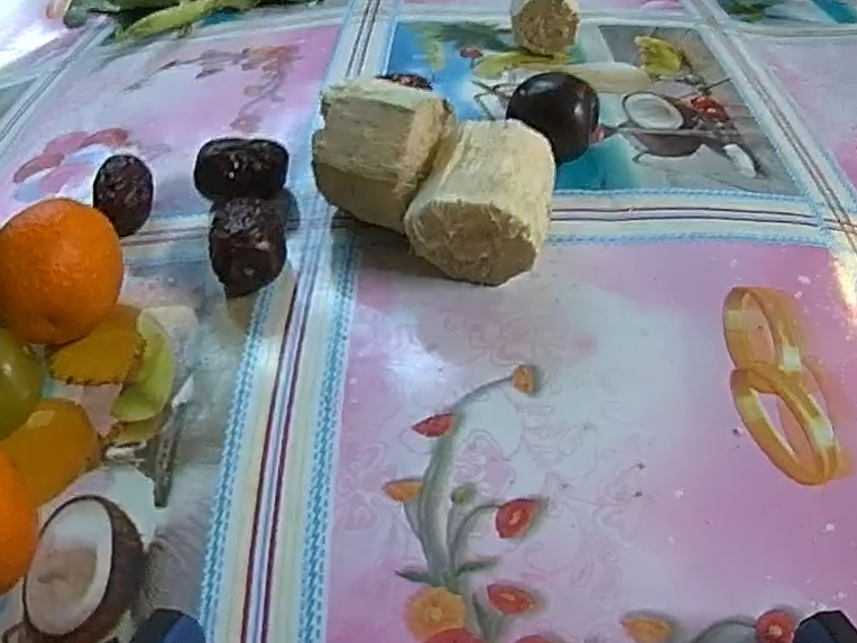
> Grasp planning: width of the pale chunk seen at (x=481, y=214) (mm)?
I'd say 27 mm.
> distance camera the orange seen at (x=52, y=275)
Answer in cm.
It's roughly 11.8 cm from the lens.
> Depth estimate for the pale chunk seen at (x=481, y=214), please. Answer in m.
Depth: 0.129 m.
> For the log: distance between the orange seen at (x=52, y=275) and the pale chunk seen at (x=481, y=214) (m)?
They're about 0.090 m apart.
